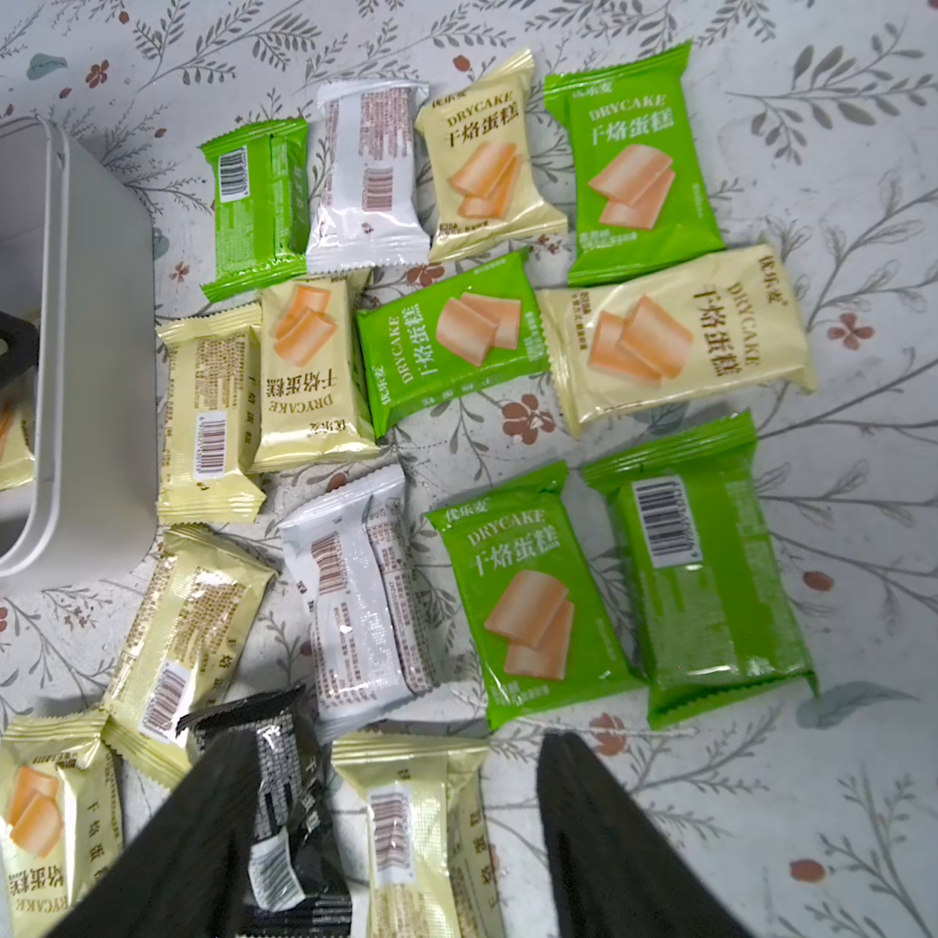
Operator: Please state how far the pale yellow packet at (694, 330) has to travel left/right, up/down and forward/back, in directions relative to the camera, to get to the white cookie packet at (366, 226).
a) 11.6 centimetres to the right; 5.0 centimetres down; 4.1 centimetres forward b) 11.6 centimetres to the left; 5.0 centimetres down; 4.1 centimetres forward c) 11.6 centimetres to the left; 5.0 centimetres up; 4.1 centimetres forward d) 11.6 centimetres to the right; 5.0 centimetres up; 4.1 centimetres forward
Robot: c
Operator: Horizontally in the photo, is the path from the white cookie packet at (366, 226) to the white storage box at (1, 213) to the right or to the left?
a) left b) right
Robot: a
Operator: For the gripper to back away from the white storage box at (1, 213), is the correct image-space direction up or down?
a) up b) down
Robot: b
